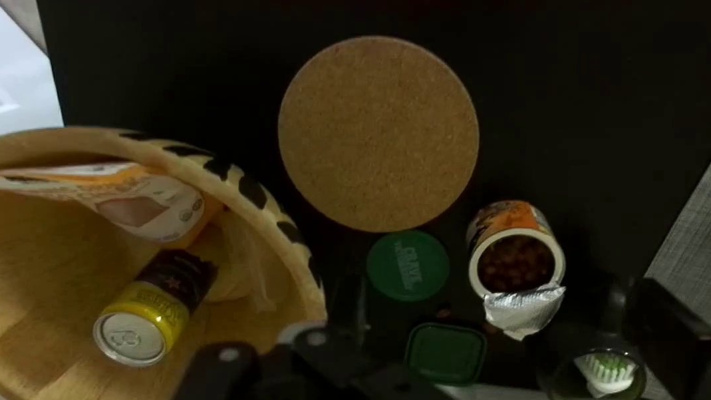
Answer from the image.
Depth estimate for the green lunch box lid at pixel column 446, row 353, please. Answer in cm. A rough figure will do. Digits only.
57

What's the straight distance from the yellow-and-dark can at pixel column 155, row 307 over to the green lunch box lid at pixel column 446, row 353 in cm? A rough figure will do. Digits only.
32

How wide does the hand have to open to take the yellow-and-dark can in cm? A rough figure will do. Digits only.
6

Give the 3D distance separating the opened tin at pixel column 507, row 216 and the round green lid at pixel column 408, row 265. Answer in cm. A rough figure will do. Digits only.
12

